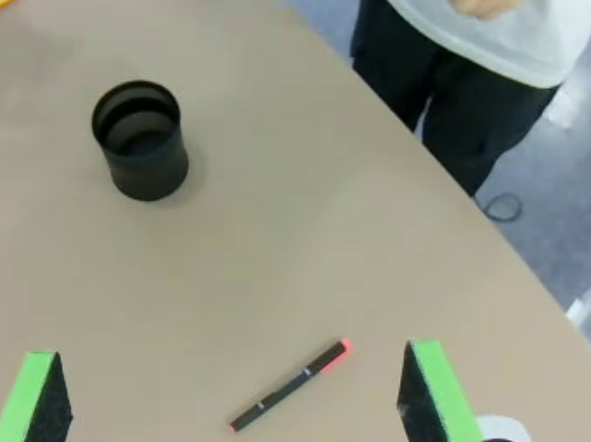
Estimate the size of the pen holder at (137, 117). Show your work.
Real size ≈ 12.0 cm
Opposite edges: (130, 81), (149, 199)
Apparent size = sqrt((149 - 130)^2 + (199 - 81)^2) = 120 px
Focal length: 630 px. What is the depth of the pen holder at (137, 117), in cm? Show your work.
Distance = focal length * real size / apparent size = 630 * 12.0 / 120 = 63.0 cm
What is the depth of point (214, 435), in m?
0.541
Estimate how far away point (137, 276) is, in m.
0.606
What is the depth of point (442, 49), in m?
0.866
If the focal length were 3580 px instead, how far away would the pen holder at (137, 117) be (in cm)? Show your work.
Distance = focal length * real size / apparent size = 3580 * 12.0 / 120 = 358.0 cm
